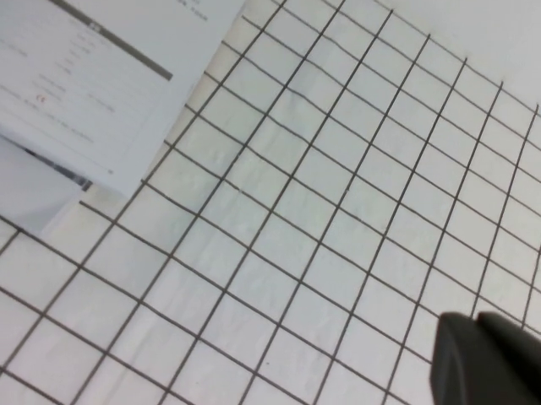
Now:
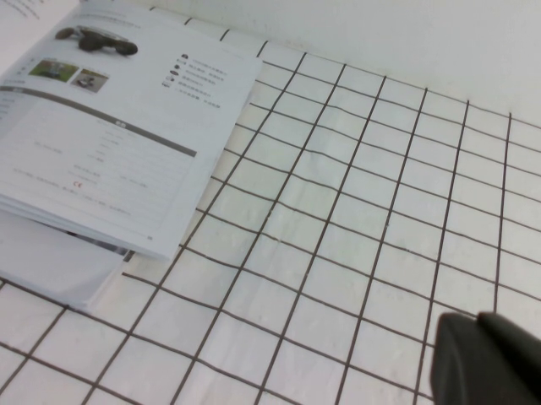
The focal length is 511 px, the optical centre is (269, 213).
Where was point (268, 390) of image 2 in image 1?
[203, 339]
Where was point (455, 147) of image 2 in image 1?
[436, 112]
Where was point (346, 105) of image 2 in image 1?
[342, 39]
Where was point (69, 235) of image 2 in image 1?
[28, 154]
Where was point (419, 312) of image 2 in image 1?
[354, 283]
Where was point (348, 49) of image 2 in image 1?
out of view
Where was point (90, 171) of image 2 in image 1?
[55, 84]
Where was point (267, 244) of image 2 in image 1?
[228, 192]
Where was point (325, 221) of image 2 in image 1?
[289, 176]
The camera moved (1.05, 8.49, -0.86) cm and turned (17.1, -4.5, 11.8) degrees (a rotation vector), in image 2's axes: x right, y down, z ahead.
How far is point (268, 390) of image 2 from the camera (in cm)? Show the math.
Same point in image 1: (203, 339)
Lens distortion: small
Without the rotation = (203, 339) rotated by (-17.1, 4.5, -11.8) degrees = (285, 526)
Disparity in y = 526 - 390 = 136 px
Pixels from centre = 526 - 213 = 313 px
Depth = (focal length × move down - pixels from centre × move ahead) / disparity = (511 × 8.49 - 313 × (-0.86)) / 136 = (4338.39 - (-269.18)) / 136 = 4607.57 / 136 = 33.9 cm
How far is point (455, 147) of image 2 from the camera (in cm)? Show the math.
Same point in image 1: (436, 112)
Lens distortion: small
Without the rotation = (436, 112) rotated by (-17.1, 4.5, -11.8) degrees = (468, 228)
Disparity in y = 228 - 147 = 81 px
Pixels from centre = 228 - 213 = 15 px
Depth = (focal length × move down - pixels from centre × move ahead) / disparity = (511 × 8.49 - 15 × (-0.86)) / 81 = (4338.39 - (-12.9)) / 81 = 4351.29 / 81 = 53.7 cm
